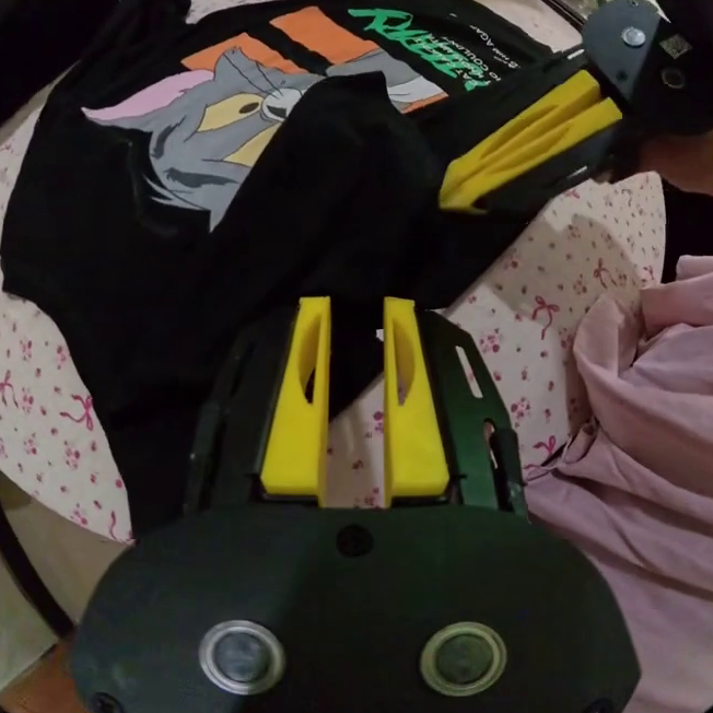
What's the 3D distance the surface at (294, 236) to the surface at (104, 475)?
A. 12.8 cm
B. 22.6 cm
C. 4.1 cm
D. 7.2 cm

B.

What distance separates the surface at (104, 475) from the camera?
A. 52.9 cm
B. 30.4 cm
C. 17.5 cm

C.

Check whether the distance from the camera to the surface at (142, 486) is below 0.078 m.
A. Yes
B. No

B.

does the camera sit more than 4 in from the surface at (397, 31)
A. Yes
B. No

A.

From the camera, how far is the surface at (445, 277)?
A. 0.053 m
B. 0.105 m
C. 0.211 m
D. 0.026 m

C.

